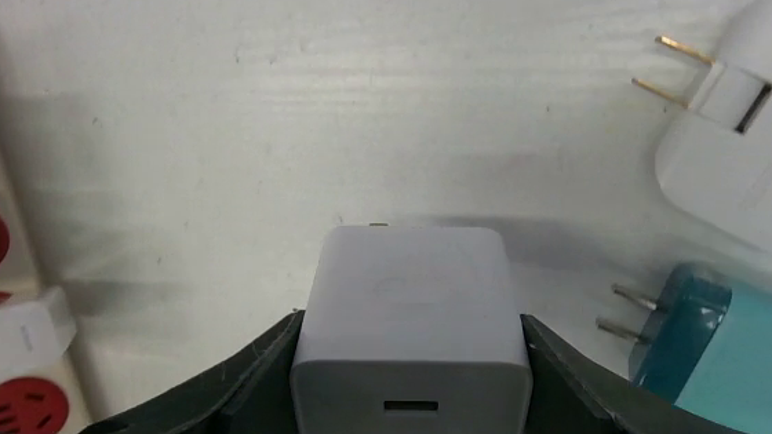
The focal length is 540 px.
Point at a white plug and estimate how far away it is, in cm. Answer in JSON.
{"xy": [752, 159], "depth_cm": 14.6}
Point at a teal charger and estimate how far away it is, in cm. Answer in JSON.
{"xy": [735, 354], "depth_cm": 15.0}
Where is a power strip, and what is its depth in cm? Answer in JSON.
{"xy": [37, 405], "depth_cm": 26.4}
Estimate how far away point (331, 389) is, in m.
0.12
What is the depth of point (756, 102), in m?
0.14
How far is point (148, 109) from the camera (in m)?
0.24
